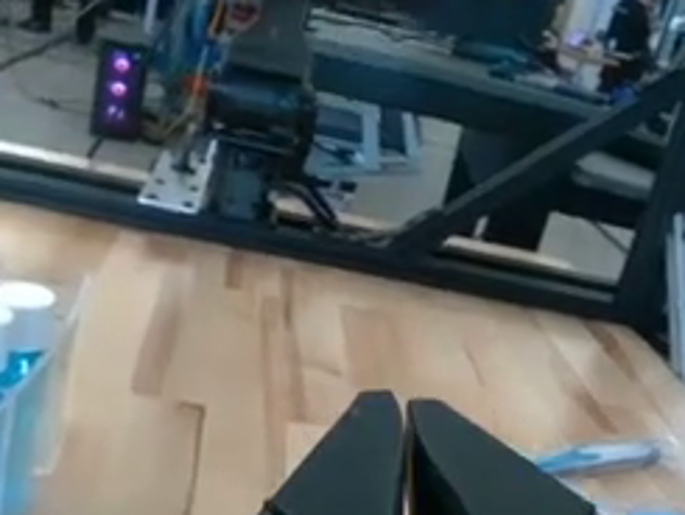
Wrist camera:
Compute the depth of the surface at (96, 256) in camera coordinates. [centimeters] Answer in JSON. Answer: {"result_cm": 69}
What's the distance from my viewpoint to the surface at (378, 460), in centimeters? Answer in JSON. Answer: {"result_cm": 9}
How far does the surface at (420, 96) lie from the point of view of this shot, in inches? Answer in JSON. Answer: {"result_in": 44}
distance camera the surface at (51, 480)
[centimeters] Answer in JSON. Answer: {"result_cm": 42}
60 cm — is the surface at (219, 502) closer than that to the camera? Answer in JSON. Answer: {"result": true}
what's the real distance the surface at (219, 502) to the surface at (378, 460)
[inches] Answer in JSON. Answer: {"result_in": 14}
